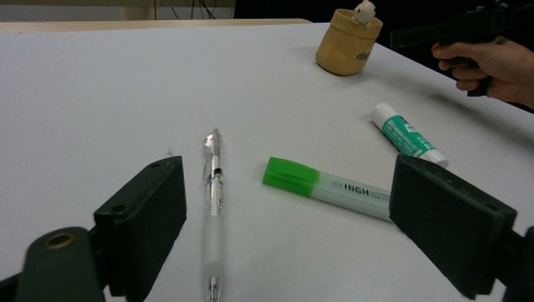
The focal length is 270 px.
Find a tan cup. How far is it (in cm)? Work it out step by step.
Position in the image: (349, 42)
Opposite edges: (329, 27), (372, 47)
Apparent size = √((372 - 329)² + (47 - 27)²) = 47 px
Physical size ≈ 7.0 cm
Distance = focal length × physical size / apparent size = 270 × 7.0 / 47 = 40.2 cm
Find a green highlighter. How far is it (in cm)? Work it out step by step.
Position in the image: (326, 188)
Opposite edges: (326, 202), (334, 175)
Apparent size = √((334 - 326)² + (202 - 175)²) = 28 px
Physical size ≈ 2.2 cm
Distance = focal length × physical size / apparent size = 270 × 2.2 / 28 = 21.2 cm
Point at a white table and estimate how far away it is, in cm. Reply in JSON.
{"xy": [95, 95], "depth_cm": 25.8}
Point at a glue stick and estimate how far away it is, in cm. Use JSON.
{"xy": [408, 135], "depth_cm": 27.2}
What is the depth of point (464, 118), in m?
0.387
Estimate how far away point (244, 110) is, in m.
0.289
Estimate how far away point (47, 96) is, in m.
0.242
